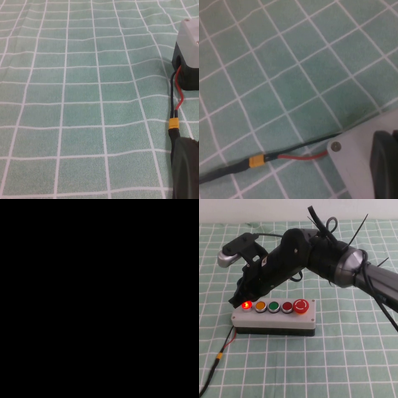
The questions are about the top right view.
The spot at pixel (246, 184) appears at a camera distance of 24.9 cm.
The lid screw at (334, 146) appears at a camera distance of 18.4 cm.
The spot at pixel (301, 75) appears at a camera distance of 28.3 cm.
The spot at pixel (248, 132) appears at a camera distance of 26.8 cm.
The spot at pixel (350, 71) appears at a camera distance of 27.3 cm.
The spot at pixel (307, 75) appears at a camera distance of 28.1 cm.
